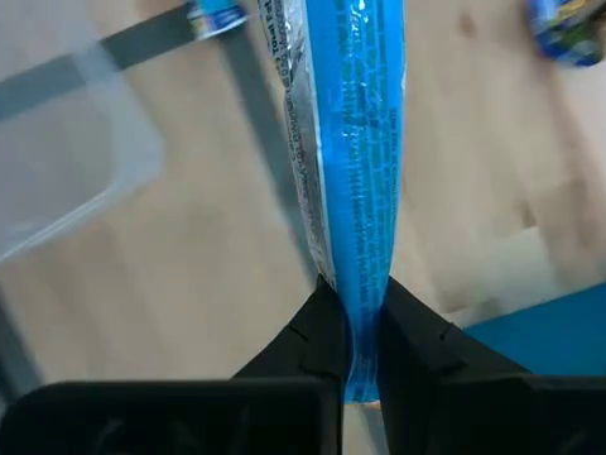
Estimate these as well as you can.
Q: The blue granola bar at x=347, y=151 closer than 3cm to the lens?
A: no
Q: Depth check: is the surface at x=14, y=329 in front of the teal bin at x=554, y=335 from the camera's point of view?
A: no
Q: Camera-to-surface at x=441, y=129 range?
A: 29.6cm
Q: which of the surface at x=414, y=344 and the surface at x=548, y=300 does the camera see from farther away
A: the surface at x=548, y=300
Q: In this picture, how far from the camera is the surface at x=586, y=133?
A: 28.9cm
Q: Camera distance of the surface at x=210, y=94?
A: 30.6cm
